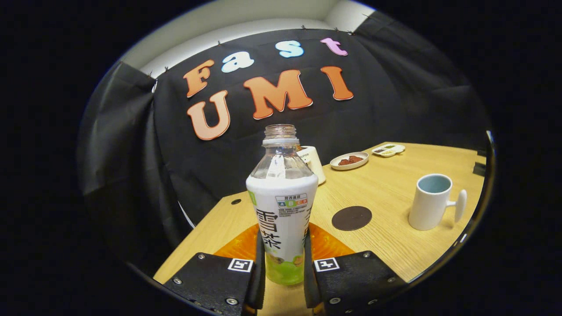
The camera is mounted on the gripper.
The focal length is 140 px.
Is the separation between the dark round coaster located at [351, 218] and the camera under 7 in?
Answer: no
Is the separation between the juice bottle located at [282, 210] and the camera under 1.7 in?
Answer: no
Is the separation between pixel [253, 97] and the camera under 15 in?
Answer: no
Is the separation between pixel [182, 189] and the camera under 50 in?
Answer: yes
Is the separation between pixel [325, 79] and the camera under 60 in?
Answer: yes
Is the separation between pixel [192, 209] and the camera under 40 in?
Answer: yes
